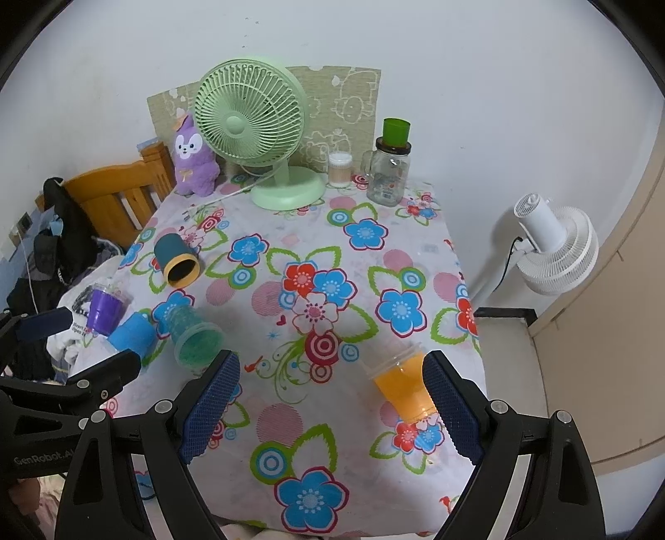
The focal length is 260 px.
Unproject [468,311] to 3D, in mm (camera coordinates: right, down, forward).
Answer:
(226, 45, 377)

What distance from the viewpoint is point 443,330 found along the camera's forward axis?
1.170 ft

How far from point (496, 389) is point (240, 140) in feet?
4.349

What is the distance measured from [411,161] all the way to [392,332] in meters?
0.463

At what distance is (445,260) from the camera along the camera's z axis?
1.451 feet

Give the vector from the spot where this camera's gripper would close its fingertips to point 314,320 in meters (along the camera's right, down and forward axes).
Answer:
(-0.023, 0.015, 0.233)

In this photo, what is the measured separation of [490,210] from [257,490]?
0.877 metres

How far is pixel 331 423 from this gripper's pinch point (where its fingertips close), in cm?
20.1

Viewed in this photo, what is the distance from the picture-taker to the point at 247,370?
12.56 inches

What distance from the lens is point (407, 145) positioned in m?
0.434

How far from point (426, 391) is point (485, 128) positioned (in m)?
0.621

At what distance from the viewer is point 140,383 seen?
29.0 centimetres

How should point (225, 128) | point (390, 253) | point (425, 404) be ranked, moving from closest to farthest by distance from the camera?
point (425, 404) < point (225, 128) < point (390, 253)

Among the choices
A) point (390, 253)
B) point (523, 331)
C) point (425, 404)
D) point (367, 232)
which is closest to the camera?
point (425, 404)

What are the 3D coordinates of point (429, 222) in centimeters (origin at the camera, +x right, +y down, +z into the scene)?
(21.2, -13.2, 50.8)

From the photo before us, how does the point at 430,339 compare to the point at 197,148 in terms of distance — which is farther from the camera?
the point at 197,148

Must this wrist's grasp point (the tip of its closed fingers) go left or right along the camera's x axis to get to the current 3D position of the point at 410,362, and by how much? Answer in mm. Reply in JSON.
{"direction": "right", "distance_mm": 87}

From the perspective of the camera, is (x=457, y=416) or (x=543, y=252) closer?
(x=457, y=416)

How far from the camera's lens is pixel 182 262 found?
16.45 inches

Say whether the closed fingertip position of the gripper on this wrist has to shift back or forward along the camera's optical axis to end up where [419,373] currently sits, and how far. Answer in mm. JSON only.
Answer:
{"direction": "forward", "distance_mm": 129}

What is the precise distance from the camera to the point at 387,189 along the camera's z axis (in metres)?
0.492

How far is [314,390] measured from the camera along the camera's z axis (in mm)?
305

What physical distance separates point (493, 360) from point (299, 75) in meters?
1.354

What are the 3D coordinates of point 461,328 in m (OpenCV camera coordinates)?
(0.204, 0.070, 0.357)

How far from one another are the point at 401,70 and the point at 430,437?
0.671 metres

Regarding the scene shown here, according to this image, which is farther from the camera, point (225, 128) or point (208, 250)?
point (208, 250)

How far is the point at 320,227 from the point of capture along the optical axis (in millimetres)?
487
